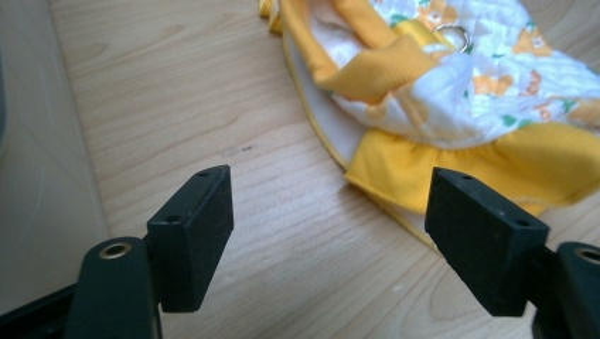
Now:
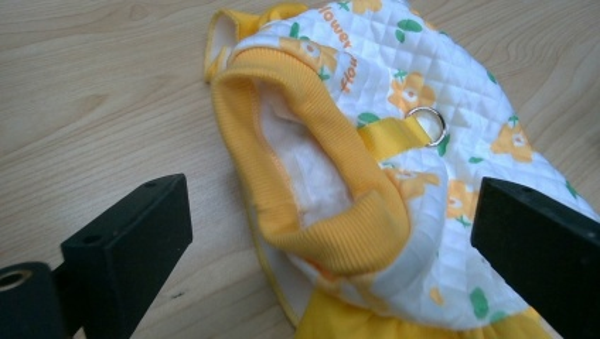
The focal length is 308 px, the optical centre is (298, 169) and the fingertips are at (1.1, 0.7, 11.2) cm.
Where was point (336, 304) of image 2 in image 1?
[382, 135]
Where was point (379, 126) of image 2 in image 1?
[408, 24]
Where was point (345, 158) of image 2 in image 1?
[382, 44]
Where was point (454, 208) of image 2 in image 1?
[482, 89]
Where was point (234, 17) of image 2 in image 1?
out of view
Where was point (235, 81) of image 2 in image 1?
out of view
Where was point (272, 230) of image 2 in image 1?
[326, 77]
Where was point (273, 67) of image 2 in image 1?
out of view
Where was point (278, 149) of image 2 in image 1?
[325, 46]
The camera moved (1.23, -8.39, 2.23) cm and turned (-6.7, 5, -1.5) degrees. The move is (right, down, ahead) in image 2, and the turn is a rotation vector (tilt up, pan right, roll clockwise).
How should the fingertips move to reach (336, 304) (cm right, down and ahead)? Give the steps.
Same point in image 1: (382, 135)
Lens distortion: small
Without the rotation = (382, 135) rotated by (6.7, -5, 1.5) degrees = (356, 101)
Shift in y = 101 - 304 = -203 px
Pixels from centre = 101 - 169 = -68 px
Depth = (focal length × move down - pixels from centre × move ahead) / shift = (308 × (-8.39) - (-68) × 2.23) / (-203) = (-2584.12 - (-151.64)) / (-203) = -2432.48 / (-203) = 12.0 cm
Right of the camera = (x - centre x) × depth / focal length = (336 - 298) × 12.0 / 308 = 1.5 cm
Down from the camera = (y - centre y) × depth / focal length = (304 - 169) × 12.0 / 308 = 5.3 cm
Offset = (right, down, depth) - fingertips = (1.5, 5.3, 12.0) - (1.1, 0.7, 11.2) = (0.4, 4.6, 0.8) cm
Between the fingers? no
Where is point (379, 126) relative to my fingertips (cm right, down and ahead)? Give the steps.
Same point in image 1: (408, 24)
Lens distortion: small
Without the rotation = (408, 24) rotated by (6.7, -5, 1.5) degrees = (389, -15)
Shift in y = -15 - 126 = -141 px
Pixels from centre = -15 - 169 = -184 px
Depth = (focal length × move down - pixels from centre × move ahead) / shift = (308 × (-8.39) - (-184) × 2.23) / (-141) = (-2584.12 - (-410.32)) / (-141) = -2173.8 / (-141) = 15.4 cm
Right of the camera = (x - centre x) × depth / focal length = (379 - 298) × 15.4 / 308 = 4.1 cm
Down from the camera = (y - centre y) × depth / focal length = (126 - 169) × 15.4 / 308 = -2.2 cm
Offset = (right, down, depth) - fingertips = (4.1, -2.2, 15.4) - (1.1, 0.7, 11.2) = (3.0, -2.9, 4.2) cm
Between the fingers? no
